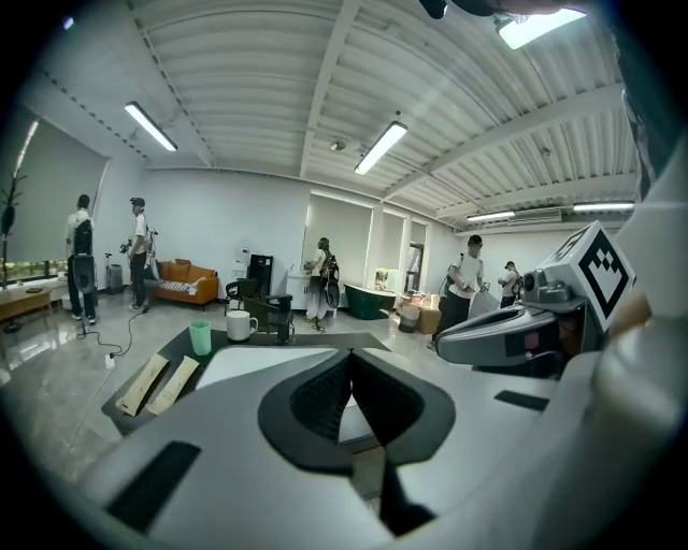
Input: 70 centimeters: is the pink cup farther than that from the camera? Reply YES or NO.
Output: I don't see the pink cup anywhere in the frame.
Input: Is the white mug more than 120 centimeters from where the picture was taken? Reply YES or NO.
Output: NO
Input: is there a green cup here
Reply YES or NO.
Output: YES
